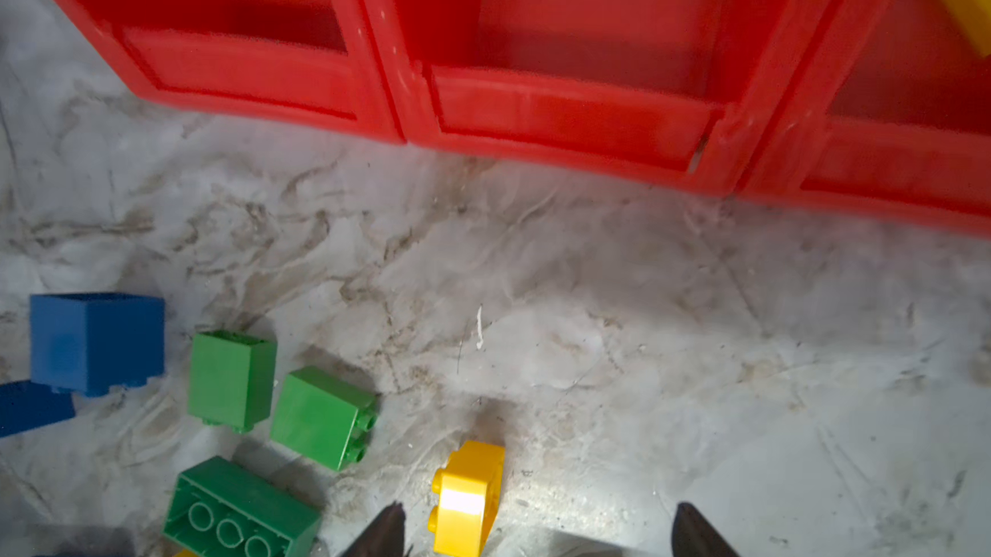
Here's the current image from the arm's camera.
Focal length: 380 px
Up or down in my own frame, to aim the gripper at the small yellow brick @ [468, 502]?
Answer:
Down
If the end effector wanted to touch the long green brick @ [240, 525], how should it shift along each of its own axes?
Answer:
Left 140 mm / down 81 mm / forward 59 mm
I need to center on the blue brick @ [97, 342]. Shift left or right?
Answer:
Left
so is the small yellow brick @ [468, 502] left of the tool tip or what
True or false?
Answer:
True
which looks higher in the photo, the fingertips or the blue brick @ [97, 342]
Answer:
The blue brick @ [97, 342]
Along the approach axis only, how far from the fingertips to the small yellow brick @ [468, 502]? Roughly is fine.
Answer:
Approx. 43 mm
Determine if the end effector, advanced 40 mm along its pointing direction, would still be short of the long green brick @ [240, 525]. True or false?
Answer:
True
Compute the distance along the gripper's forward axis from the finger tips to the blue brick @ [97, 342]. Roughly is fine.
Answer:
Approx. 91 mm
